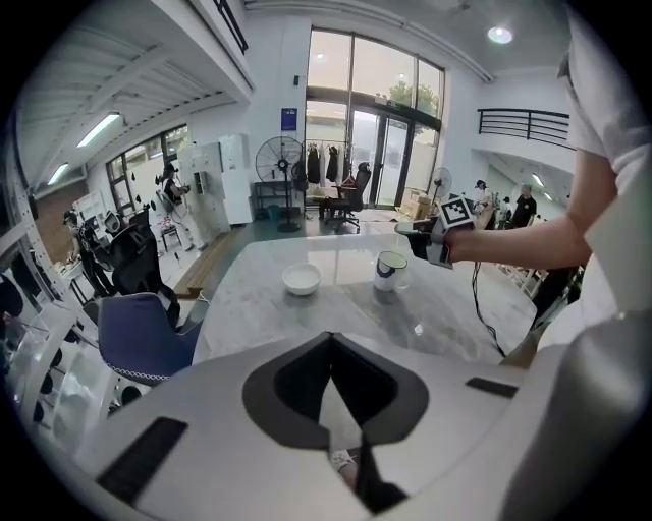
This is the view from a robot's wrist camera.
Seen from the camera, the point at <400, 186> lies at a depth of 360 cm.
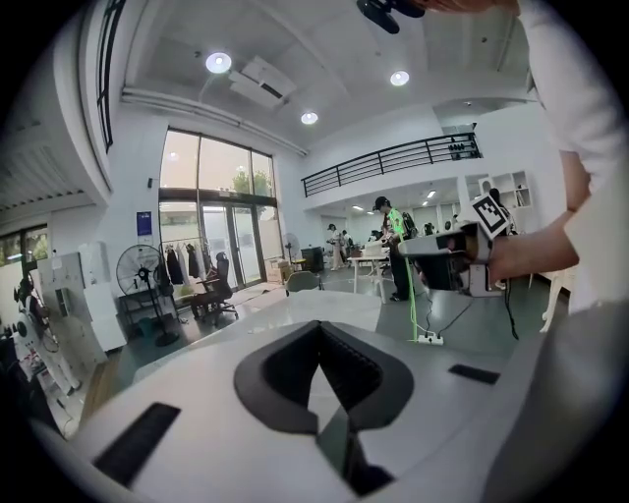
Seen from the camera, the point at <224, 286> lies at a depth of 231 cm.
